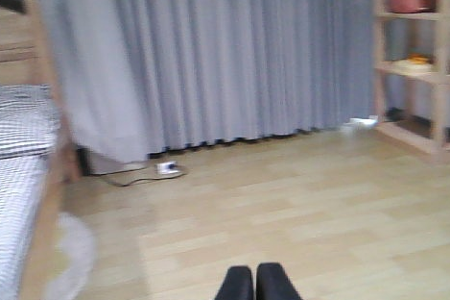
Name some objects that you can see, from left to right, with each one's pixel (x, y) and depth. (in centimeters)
white power strip: [170, 167]; 258.6 cm
wooden shelf: [387, 67]; 302.7 cm
wooden shelf: [391, 132]; 310.0 cm
yellow object: [414, 59]; 287.5 cm

